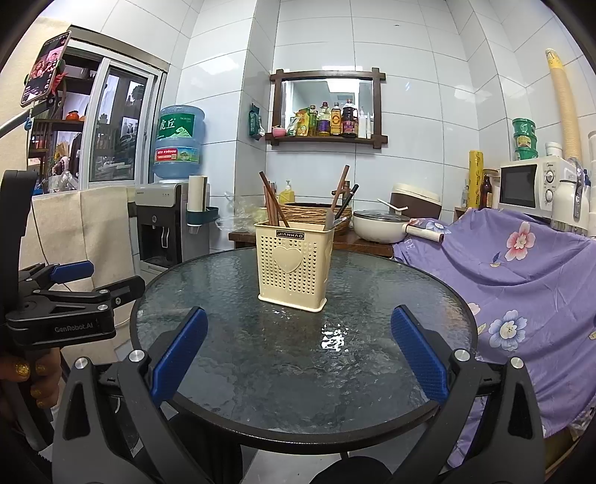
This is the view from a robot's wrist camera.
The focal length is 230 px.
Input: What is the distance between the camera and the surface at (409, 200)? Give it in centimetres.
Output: The depth is 108.0 cm.
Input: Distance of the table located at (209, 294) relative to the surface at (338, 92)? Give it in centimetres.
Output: approx 144.4 cm
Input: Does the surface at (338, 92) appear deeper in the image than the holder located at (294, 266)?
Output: yes
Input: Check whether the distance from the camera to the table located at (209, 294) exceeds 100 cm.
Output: no
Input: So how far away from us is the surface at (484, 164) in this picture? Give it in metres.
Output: 1.019 m or so.
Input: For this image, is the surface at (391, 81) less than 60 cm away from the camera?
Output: no
